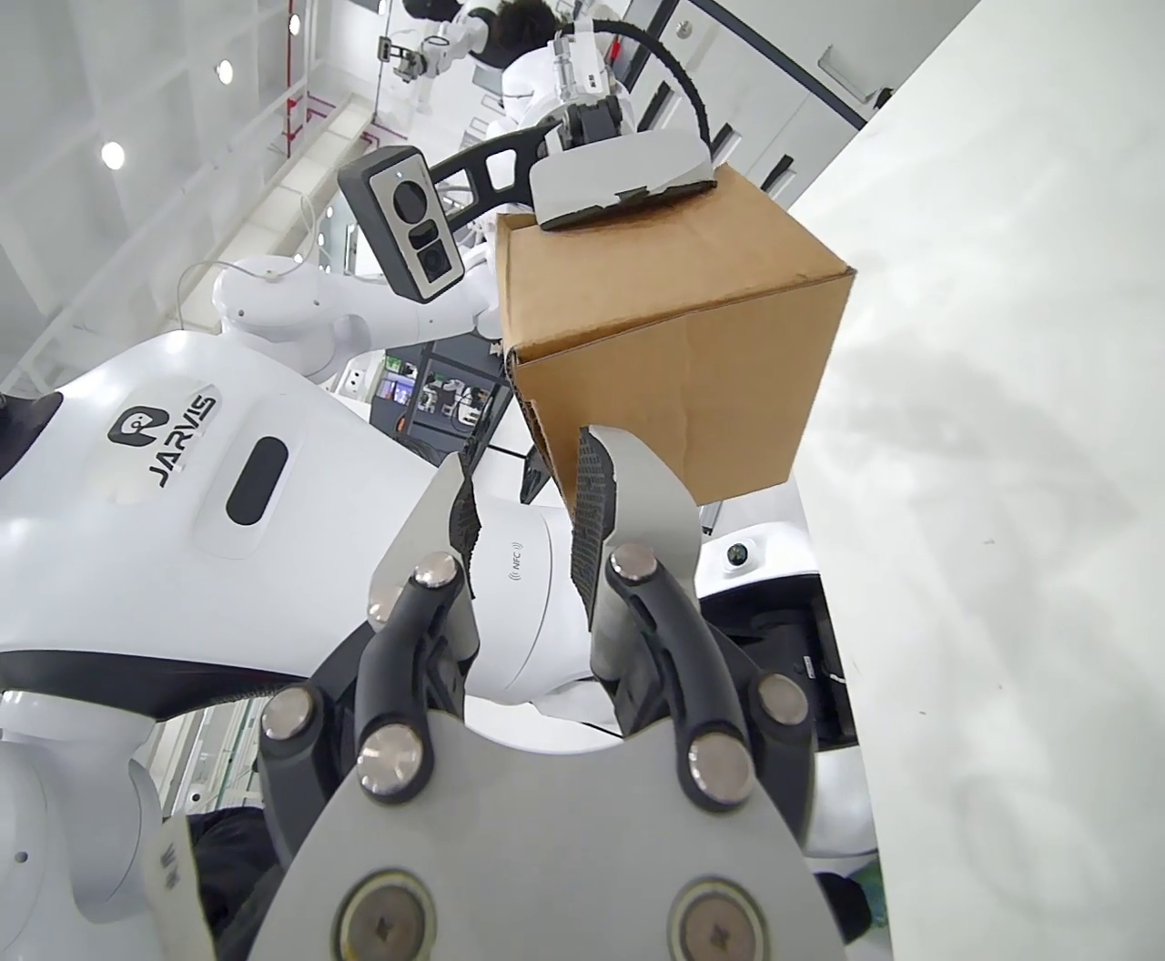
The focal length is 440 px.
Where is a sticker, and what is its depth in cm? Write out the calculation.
Location: (147, 445)
Edges: (112, 501), (190, 379)
Size in pixels = sqrt((190 - 112)**2 + (501 - 379)**2) = 145 px
Real size ~ 9.8 cm
Depth = focal length * real size / size in pixels = 440 * 9.8 / 145 = 29.7 cm
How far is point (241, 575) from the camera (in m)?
0.29
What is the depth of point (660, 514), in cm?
9.3
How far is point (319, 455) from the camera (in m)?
0.35
